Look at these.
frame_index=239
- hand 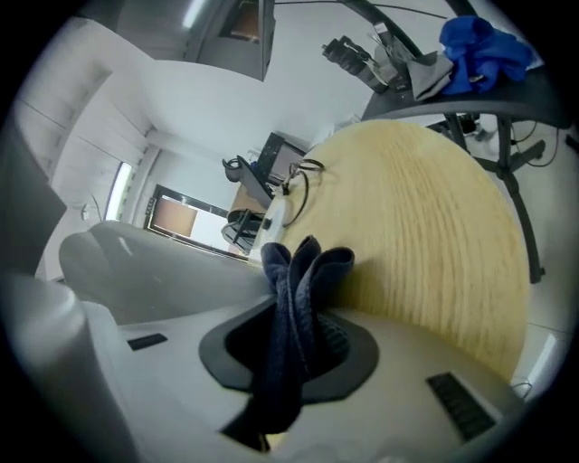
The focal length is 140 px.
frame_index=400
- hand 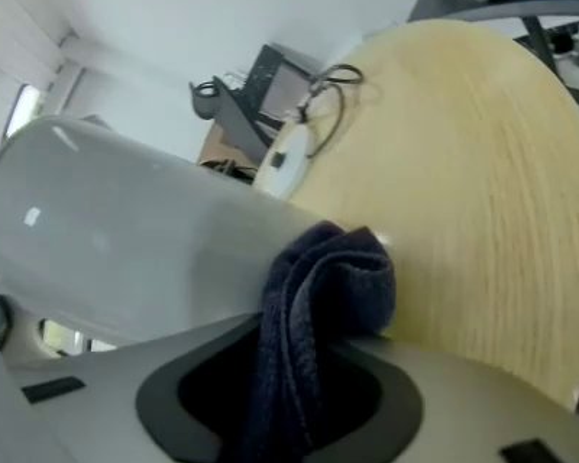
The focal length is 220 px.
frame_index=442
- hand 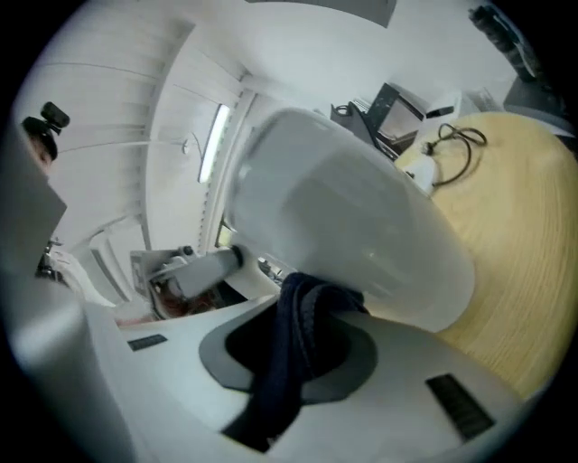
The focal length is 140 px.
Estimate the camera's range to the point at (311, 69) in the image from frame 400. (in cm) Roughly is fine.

110 cm

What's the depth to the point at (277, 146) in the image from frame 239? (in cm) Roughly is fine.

109 cm

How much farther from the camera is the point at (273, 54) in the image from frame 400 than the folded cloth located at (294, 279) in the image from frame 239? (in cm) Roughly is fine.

91 cm

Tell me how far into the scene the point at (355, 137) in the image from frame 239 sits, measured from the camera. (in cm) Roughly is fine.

15 cm

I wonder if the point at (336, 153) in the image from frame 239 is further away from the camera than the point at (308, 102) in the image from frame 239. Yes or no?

no

